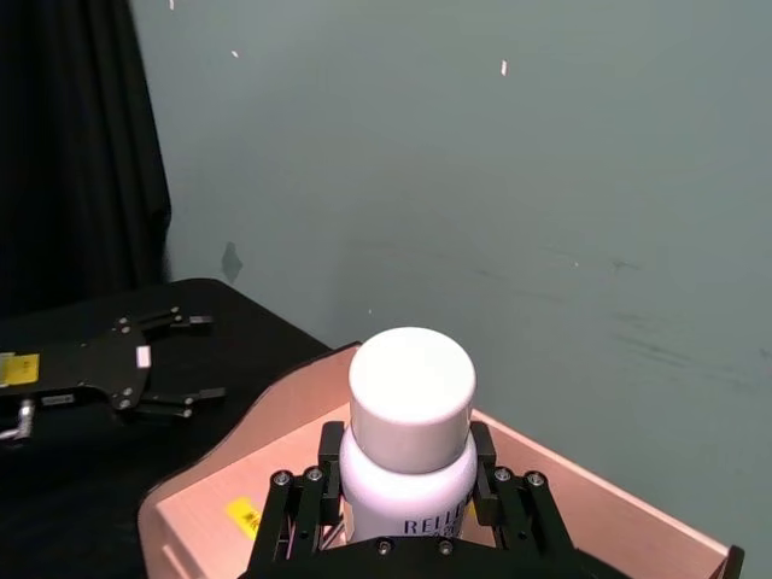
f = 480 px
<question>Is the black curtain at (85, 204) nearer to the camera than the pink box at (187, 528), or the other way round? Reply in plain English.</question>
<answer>That would be the pink box.</answer>
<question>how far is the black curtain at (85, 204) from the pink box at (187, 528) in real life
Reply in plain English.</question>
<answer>~31.1 inches</answer>
